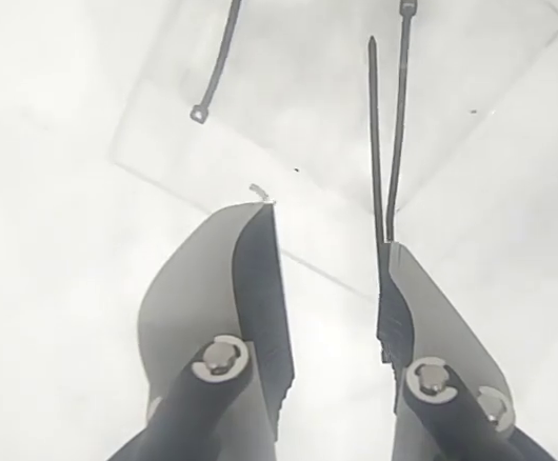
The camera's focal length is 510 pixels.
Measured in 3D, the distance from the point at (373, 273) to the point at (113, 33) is 0.123 m.
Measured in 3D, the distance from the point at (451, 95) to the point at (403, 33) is 0.024 m.
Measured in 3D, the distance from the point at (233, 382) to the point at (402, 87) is 0.106 m.
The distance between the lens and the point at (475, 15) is 0.138 m.
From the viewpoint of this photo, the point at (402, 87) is 0.152 m away.
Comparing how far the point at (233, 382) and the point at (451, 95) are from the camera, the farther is the point at (451, 95).
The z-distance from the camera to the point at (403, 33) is 0.143 m.
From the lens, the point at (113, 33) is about 0.163 m away.
